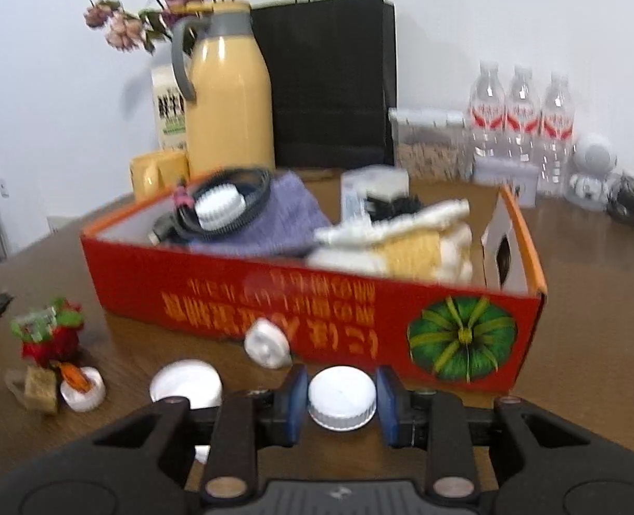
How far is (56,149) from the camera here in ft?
3.344

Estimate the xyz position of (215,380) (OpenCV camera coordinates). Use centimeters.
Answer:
(-5.7, 6.7, 20.1)

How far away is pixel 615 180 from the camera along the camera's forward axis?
52.1 cm

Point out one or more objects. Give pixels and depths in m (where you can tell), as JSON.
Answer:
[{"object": "white round lid", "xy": [341, 396]}, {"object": "red cardboard box", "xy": [319, 307], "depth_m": 0.210}, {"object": "yellow thermos", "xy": [228, 115], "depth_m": 0.518}, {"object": "white spool", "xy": [265, 344], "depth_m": 0.226}, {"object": "small cap", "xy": [80, 388], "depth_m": 0.196}]

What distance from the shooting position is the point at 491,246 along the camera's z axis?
333mm

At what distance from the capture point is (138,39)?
0.564m

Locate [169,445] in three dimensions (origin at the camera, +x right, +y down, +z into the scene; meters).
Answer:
(-0.031, 0.038, 0.070)

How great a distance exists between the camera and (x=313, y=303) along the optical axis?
0.690ft

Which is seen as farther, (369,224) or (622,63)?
(622,63)

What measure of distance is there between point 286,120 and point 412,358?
0.528 meters

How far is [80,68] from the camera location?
0.867 m

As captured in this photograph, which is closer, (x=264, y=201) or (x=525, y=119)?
(x=264, y=201)

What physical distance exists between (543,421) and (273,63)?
663 mm

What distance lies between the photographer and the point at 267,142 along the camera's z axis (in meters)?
0.572

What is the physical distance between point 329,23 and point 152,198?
0.411 metres

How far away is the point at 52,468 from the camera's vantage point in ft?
0.165

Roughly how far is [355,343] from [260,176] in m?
0.170

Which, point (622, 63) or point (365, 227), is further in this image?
point (622, 63)
